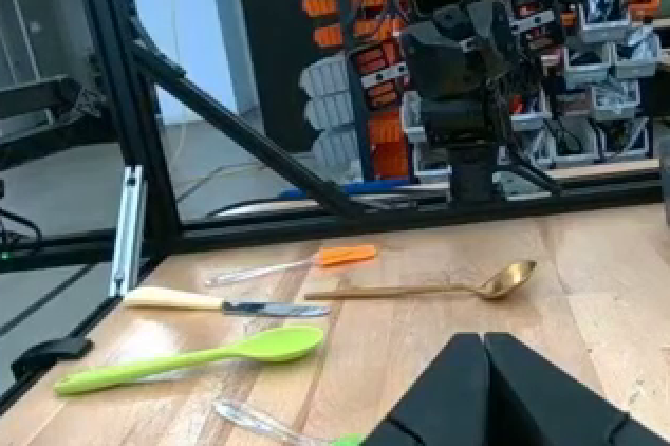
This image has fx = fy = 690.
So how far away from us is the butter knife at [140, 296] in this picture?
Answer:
Depth: 65.1 centimetres.
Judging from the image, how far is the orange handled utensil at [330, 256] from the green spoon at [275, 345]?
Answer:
Looks like 20.2 centimetres.
